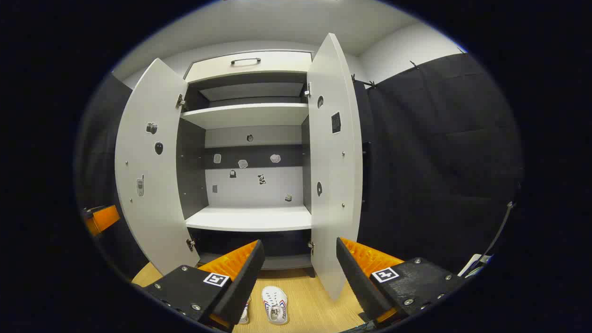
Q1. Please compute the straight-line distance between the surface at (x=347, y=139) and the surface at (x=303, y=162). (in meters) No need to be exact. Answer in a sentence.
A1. It comes to 0.50 m.

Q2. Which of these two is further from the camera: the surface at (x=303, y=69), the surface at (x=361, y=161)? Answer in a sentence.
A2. I think the surface at (x=303, y=69).

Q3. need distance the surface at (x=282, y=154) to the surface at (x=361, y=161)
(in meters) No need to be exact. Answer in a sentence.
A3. It comes to 0.57 m.

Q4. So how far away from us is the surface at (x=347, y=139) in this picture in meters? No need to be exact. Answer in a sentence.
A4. I'd estimate 0.24 m.

